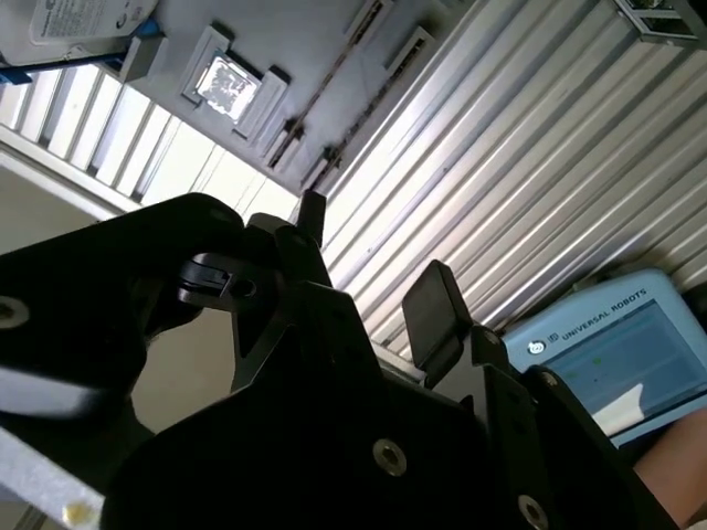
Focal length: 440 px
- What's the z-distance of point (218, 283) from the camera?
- 4.1 inches
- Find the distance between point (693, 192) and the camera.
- 14.4 inches
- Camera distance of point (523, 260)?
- 15.9 inches
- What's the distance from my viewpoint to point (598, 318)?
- 15.4 inches
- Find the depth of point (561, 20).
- 11.8 inches
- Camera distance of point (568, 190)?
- 14.4 inches
